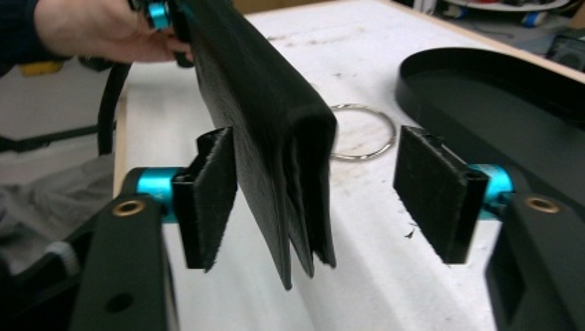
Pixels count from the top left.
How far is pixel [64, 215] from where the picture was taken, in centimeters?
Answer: 32.5
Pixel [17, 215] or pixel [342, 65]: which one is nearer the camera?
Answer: pixel [17, 215]
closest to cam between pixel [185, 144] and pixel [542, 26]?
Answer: pixel [185, 144]
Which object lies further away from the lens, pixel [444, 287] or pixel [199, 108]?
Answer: pixel [199, 108]
